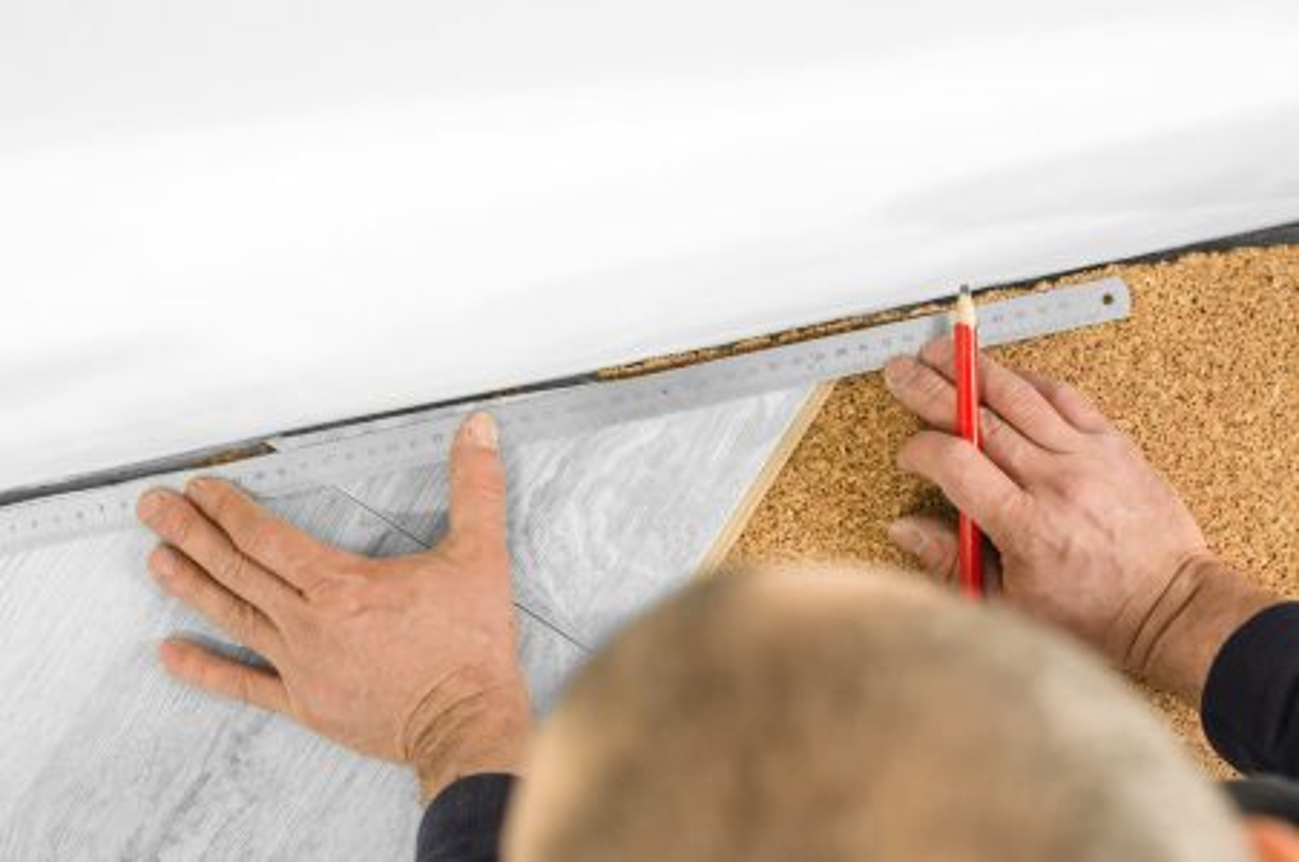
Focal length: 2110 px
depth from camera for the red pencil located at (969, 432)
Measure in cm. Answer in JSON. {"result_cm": 103.2}
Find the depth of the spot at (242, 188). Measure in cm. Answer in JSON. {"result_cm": 66.7}
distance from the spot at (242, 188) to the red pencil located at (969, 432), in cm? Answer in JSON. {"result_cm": 46.9}
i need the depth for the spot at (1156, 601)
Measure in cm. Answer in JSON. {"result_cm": 103.9}
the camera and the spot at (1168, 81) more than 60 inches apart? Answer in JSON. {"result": false}
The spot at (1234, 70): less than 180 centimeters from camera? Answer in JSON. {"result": true}
